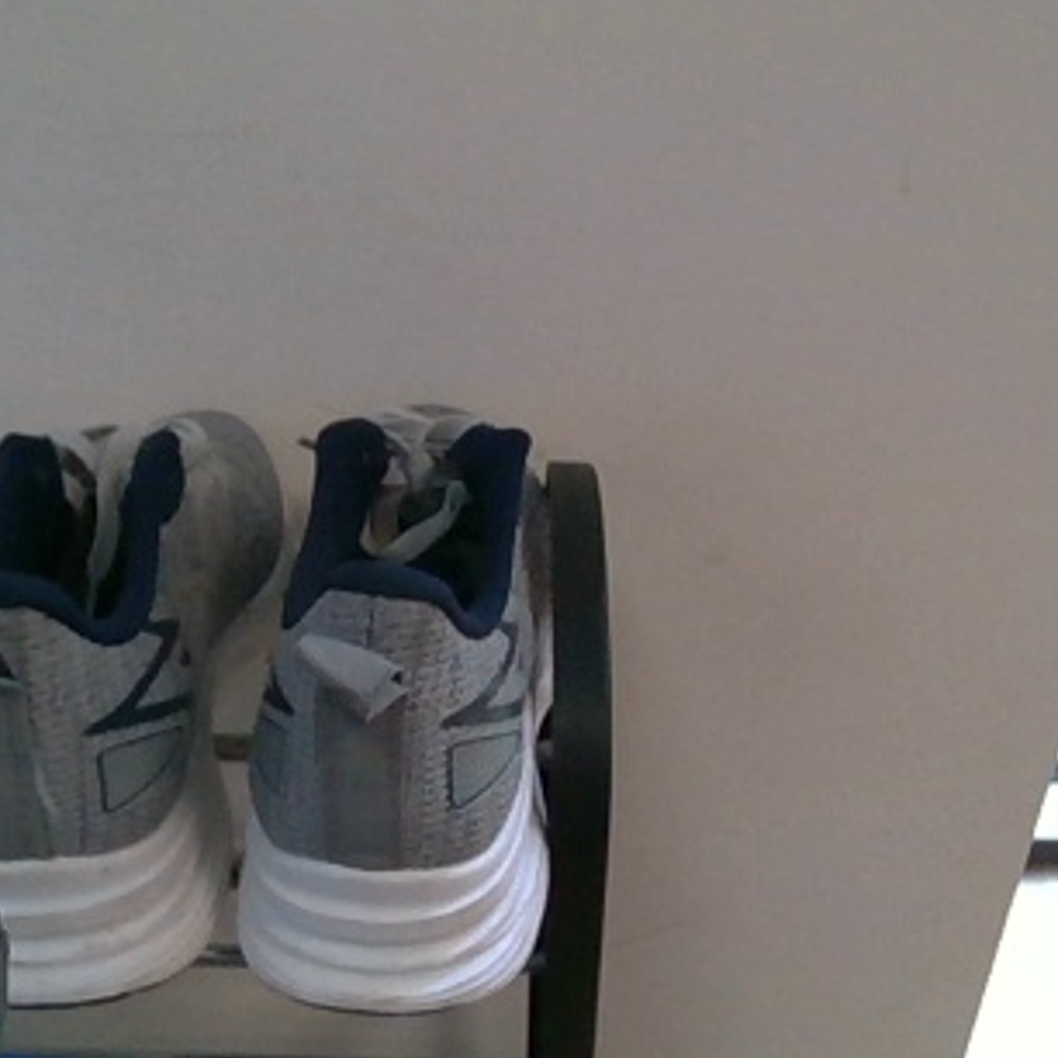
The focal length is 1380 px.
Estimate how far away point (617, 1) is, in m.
0.46
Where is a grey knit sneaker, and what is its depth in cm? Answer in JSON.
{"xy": [70, 803], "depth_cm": 35.8}
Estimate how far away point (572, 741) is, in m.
0.37
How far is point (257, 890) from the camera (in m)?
0.37
